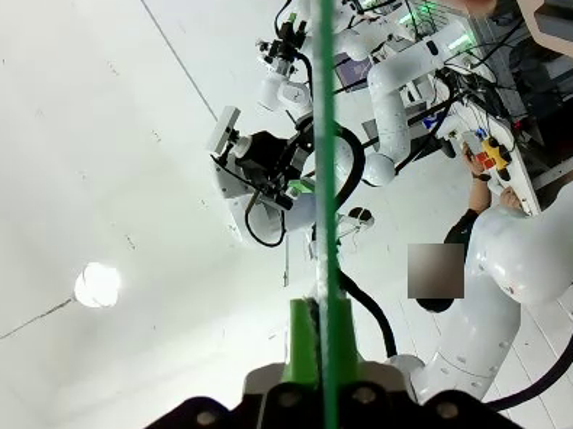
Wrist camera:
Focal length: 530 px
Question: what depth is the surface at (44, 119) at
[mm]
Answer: about 4560 millimeters

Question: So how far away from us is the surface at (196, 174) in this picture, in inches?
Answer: about 196 inches

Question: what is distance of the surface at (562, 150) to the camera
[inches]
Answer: about 77 inches

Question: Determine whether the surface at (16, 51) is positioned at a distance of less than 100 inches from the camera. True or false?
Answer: false

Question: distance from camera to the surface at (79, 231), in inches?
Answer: about 199 inches

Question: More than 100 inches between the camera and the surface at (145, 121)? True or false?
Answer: true

